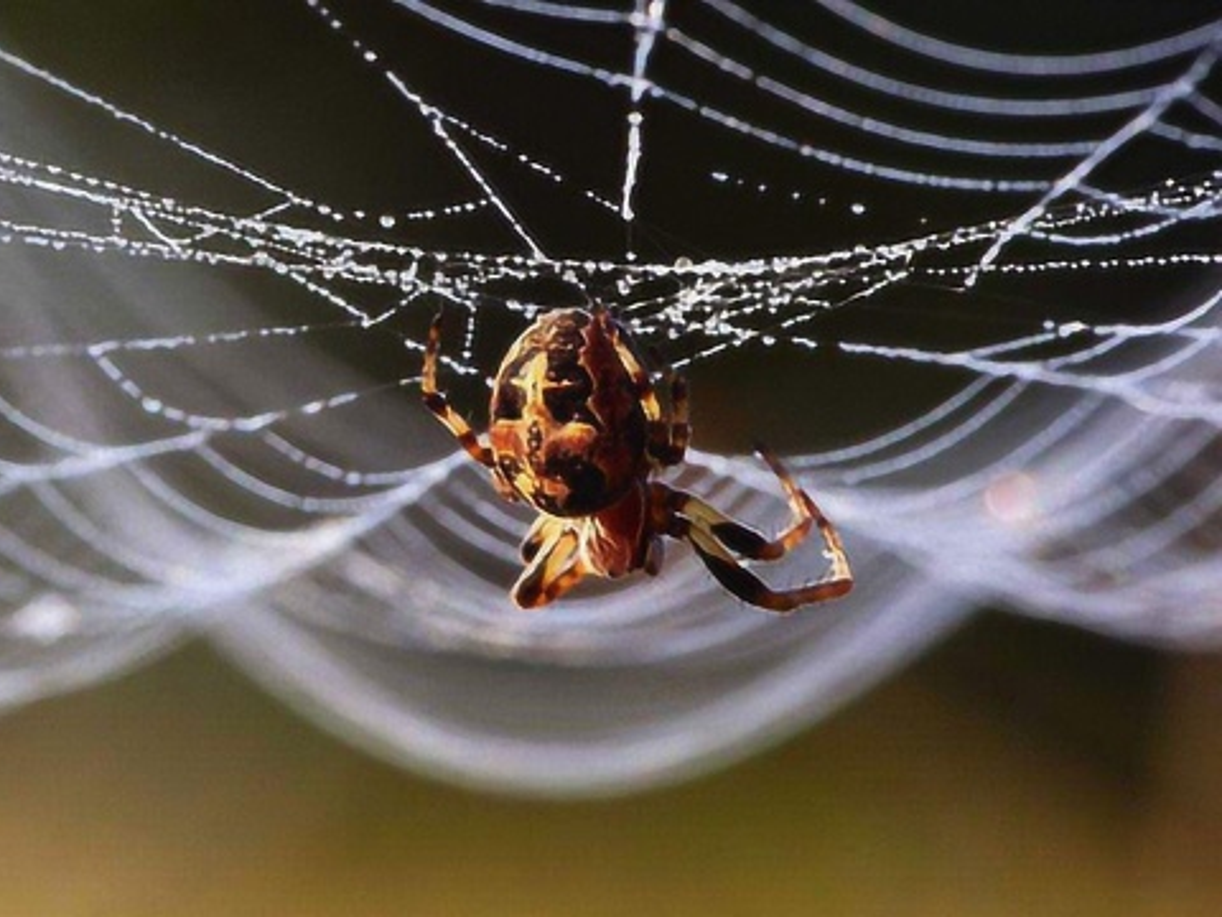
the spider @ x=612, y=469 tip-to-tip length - 0.7 inches
